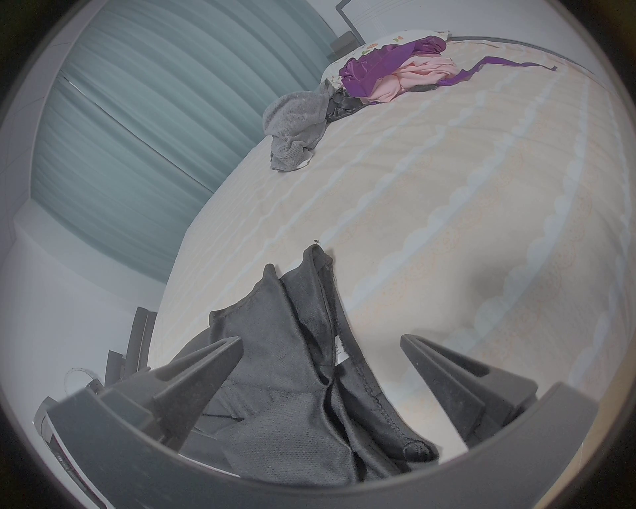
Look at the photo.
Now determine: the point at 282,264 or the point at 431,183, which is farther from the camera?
My answer is the point at 282,264.
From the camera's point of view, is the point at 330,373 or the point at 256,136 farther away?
That's the point at 256,136.
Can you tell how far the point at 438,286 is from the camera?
Close to 4.1 inches.
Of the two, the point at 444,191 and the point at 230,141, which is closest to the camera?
Should be the point at 444,191.
